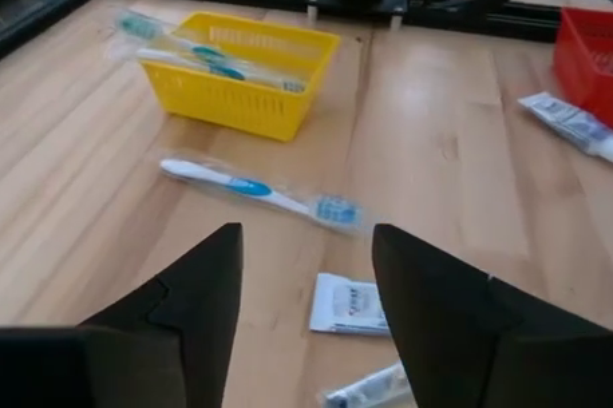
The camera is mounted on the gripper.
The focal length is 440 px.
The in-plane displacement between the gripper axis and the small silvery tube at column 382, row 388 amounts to 4.5 cm right and 12.1 cm down.
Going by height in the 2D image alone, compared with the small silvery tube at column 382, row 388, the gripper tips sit higher.
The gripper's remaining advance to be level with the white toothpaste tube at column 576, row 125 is 26.6 cm.
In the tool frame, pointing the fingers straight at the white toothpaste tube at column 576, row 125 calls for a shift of 25.2 cm right and 3.4 cm down.
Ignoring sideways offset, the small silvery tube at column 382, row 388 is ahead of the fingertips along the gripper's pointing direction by 6.9 cm.
